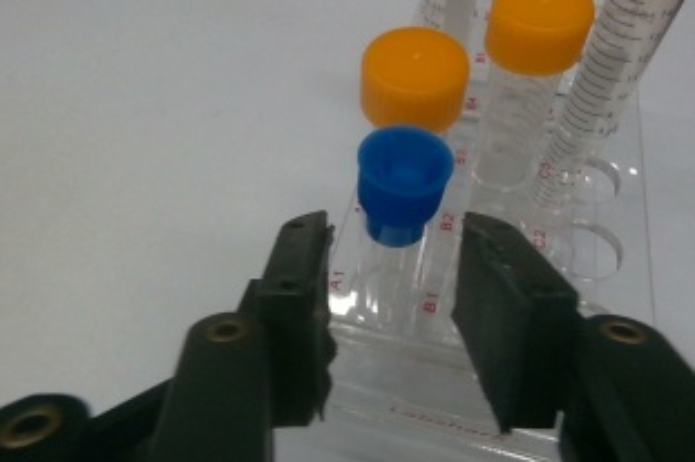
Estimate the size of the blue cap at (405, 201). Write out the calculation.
Physical span ~ 2.1 cm
Endpoints: (405, 126), (405, 244)
Apparent span = 244 - 126 = 118 px
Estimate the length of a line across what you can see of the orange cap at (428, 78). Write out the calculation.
Physical span ~ 1.9 cm
Endpoints: (363, 73), (466, 82)
Apparent span = sqrt((466 - 363)**2 + (82 - 73)**2) = 103 px
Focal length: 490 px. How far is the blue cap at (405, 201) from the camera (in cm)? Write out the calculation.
Depth = focal length * physical span / apparent span = 490 * 2.1 / 118 = 8.7 cm
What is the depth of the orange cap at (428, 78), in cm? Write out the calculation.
Depth = focal length * physical span / apparent span = 490 * 1.9 / 103 = 9.0 cm
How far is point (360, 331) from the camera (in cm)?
11.5
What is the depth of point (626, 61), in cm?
12.3
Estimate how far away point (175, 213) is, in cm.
22.6
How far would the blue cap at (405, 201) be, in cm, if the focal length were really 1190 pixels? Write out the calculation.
Depth = focal length * physical span / apparent span = 1190 * 2.1 / 118 = 21.2 cm
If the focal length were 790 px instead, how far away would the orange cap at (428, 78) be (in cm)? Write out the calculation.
Depth = focal length * physical span / apparent span = 790 * 1.9 / 103 = 14.6 cm
